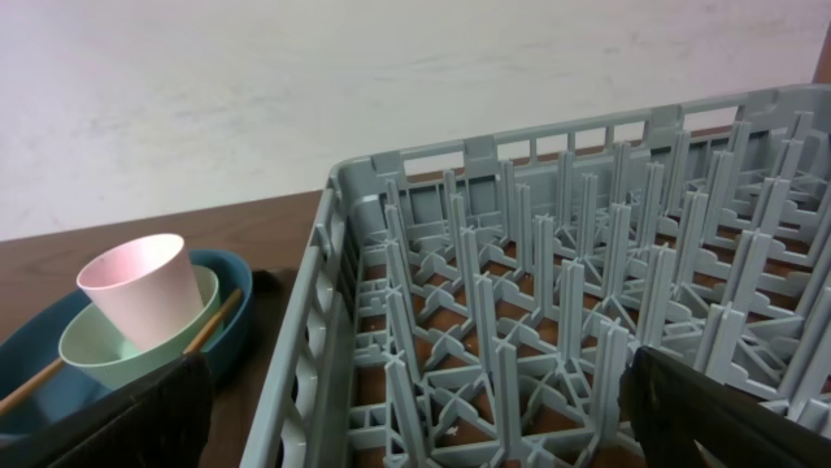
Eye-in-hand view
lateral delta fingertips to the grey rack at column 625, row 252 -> Best guess: 0.157m to the right.
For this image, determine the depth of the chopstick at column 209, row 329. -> Roughly 0.321m.
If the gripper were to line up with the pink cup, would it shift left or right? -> The answer is left.
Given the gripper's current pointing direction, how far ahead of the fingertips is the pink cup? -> Something like 0.188m.
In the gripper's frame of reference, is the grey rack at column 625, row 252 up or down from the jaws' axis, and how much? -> The gripper should go 0.072m down.
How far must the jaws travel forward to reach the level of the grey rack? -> Roughly 0.206m ahead of the tips.
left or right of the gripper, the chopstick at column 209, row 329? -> Left, judging by the image.
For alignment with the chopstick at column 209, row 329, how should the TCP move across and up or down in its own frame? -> Move 0.156m to the left and 0.130m down.
